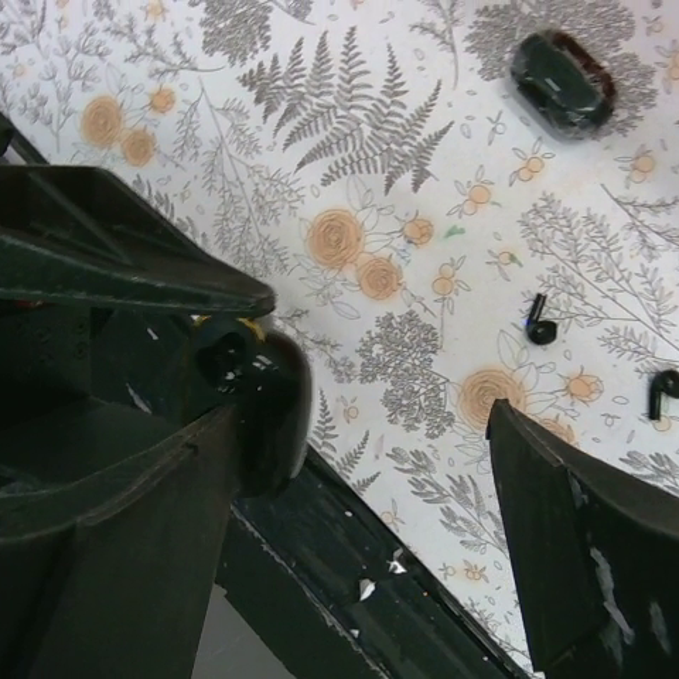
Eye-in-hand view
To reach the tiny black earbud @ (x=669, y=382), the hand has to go right.
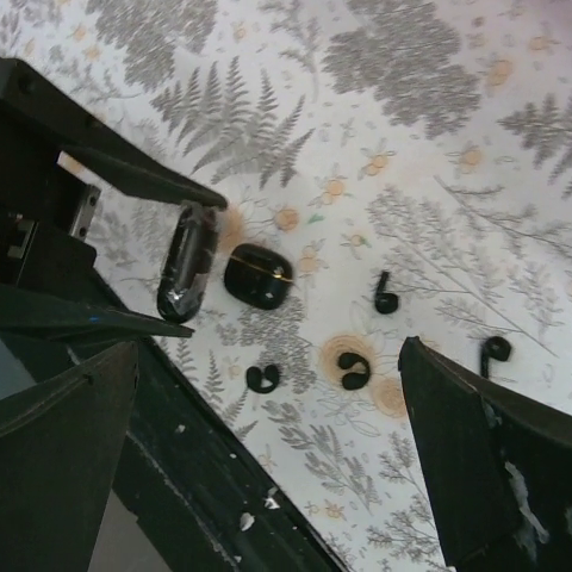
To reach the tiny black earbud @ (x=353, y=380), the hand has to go right.
